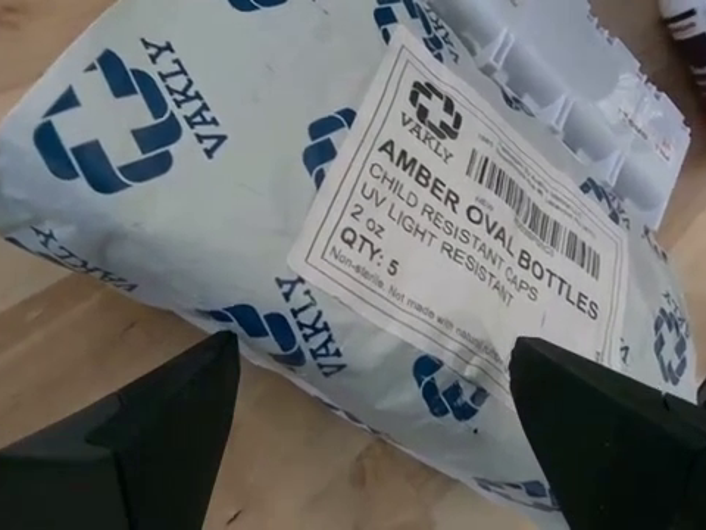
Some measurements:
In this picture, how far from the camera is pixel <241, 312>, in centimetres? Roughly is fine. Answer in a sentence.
Pixel <241, 312> sits 9 cm from the camera.
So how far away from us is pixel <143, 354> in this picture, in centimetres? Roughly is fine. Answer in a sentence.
Pixel <143, 354> appears at a camera distance of 13 cm.
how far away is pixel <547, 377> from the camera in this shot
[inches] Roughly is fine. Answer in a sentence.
The z-distance from the camera to pixel <547, 377> is 4 in.
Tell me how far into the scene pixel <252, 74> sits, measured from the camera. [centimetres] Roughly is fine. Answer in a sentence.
The camera is separated from pixel <252, 74> by 9 cm.
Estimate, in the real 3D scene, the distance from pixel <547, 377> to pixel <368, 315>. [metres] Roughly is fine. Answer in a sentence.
The distance from pixel <547, 377> to pixel <368, 315> is 0.04 m.
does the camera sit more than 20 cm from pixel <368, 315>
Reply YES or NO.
NO
